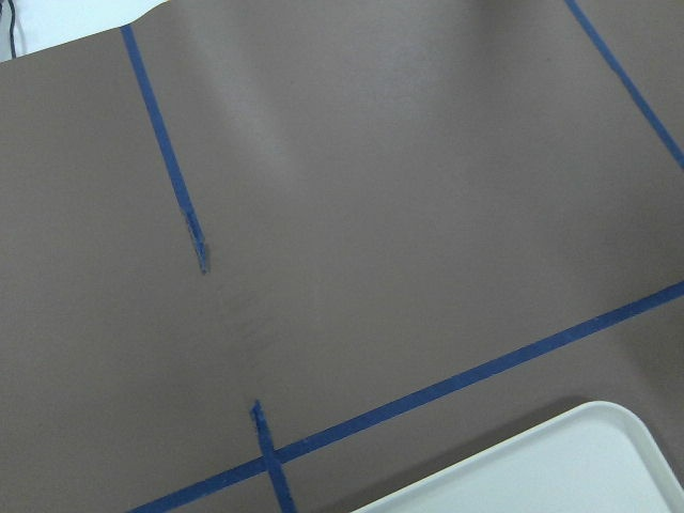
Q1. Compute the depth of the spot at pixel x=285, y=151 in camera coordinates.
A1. Maybe 41.6 centimeters.

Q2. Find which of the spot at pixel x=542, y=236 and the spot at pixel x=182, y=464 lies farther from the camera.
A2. That's the spot at pixel x=542, y=236.

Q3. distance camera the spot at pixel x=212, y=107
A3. About 42.8 centimeters from the camera.

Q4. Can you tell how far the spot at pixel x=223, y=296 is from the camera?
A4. It's 37.6 centimeters away.

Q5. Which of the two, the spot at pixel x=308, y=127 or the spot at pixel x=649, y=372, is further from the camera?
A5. That would be the spot at pixel x=308, y=127.

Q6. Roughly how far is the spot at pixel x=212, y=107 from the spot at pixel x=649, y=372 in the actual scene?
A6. It's about 40.3 centimeters.

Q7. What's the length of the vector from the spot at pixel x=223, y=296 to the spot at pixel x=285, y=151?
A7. Around 13.2 centimeters.

